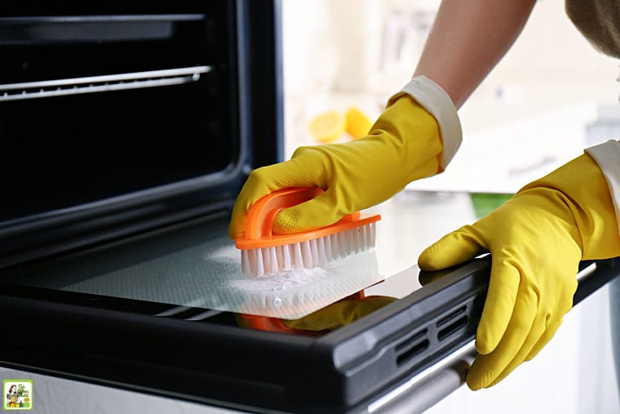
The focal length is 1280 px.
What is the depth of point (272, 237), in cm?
128.6
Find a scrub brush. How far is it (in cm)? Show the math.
Position in the image: (302, 242)
Endpoints: (235, 241), (374, 231)
Apparent size = √((374 − 235)² + (241 − 231)²) = 139 px
Real size ≈ 14.1 cm
Distance from the camera = focal length × real size / apparent size = 1280 × 14.1 / 139 = 129.8 cm
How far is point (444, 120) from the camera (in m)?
1.518
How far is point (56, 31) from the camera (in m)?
1.383
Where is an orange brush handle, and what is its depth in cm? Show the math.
Position in the image: (279, 203)
Endpoints: (246, 223), (378, 216)
Apparent size = √((378 − 246)² + (223 − 216)²) = 132 px
Real size ≈ 13.4 cm
Distance from the camera = focal length × real size / apparent size = 1280 × 13.4 / 132 = 129.9 cm
